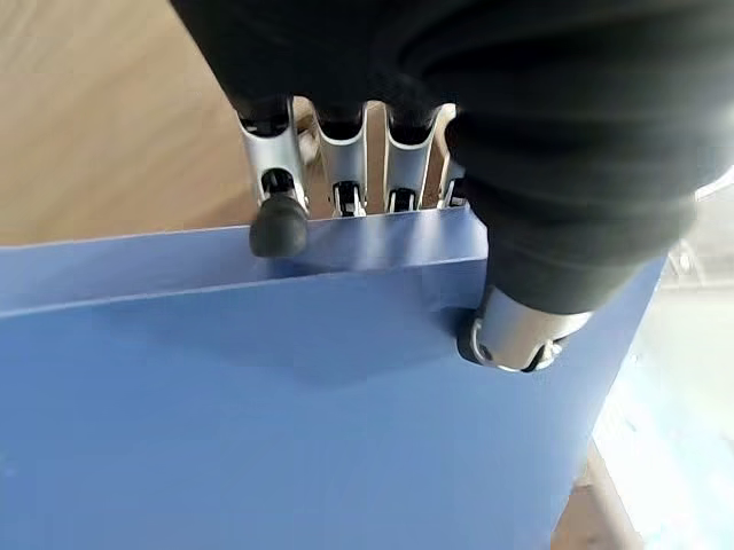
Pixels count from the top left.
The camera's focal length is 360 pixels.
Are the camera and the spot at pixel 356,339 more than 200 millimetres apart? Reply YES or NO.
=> NO.
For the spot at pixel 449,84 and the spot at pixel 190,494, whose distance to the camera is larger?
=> The spot at pixel 190,494.
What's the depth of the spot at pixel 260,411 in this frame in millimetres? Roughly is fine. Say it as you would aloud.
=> One hundred six millimetres.
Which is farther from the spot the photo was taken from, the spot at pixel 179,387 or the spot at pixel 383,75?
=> The spot at pixel 179,387.
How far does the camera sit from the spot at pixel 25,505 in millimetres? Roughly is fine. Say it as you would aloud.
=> One hundred seven millimetres.
